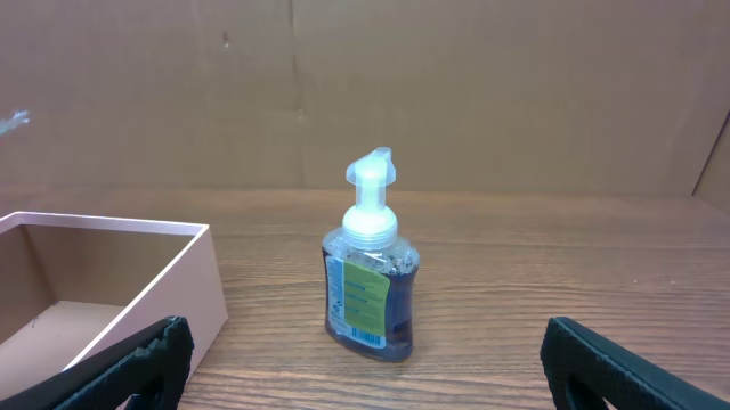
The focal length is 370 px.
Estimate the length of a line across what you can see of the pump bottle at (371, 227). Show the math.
True size: about 17.0 cm
Endpoints: (371, 152), (371, 355)
Size in the image = 355 - 152 = 203 px
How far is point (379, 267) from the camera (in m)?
0.274
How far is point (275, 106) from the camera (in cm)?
57.9
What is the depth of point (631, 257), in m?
0.456
